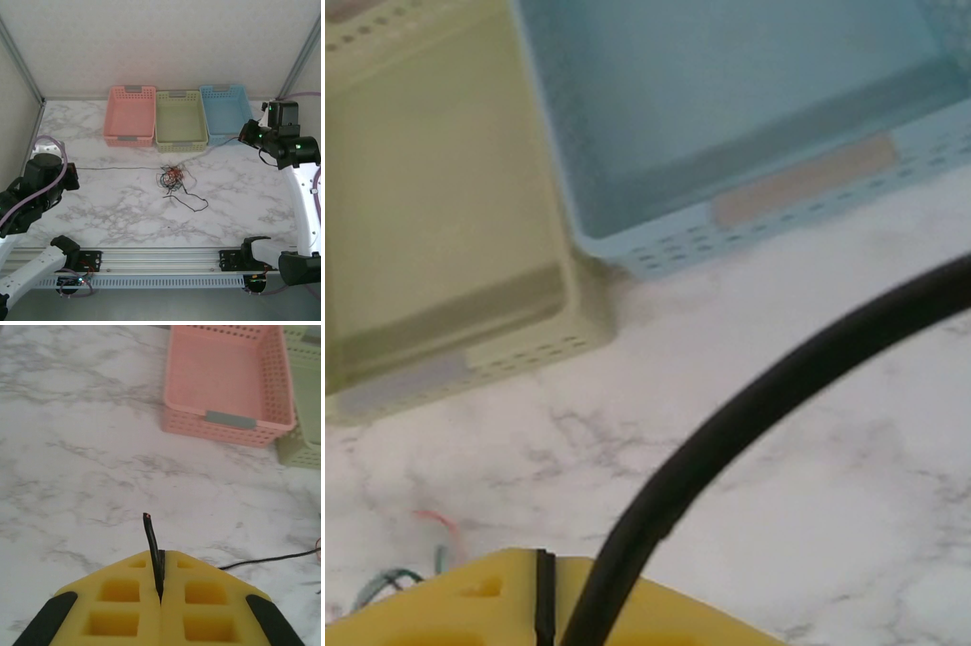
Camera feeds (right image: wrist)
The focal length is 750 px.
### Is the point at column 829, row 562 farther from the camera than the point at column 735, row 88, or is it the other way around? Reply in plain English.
Of the two, the point at column 829, row 562 and the point at column 735, row 88, the farther is the point at column 735, row 88.

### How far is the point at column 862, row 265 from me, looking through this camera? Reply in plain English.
The z-distance from the camera to the point at column 862, row 265 is 0.404m.

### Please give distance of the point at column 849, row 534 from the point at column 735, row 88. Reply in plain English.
Straight-line distance, the point at column 849, row 534 to the point at column 735, row 88: 0.252m.

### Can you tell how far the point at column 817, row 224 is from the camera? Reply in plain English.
The point at column 817, row 224 sits 0.416m from the camera.

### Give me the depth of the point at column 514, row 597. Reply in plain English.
In camera coordinates, the point at column 514, row 597 has a depth of 0.077m.

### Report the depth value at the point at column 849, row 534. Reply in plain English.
The camera's distance to the point at column 849, row 534 comes out to 0.375m.

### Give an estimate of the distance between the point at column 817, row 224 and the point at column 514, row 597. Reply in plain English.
Between the point at column 817, row 224 and the point at column 514, row 597, the distance is 0.364m.

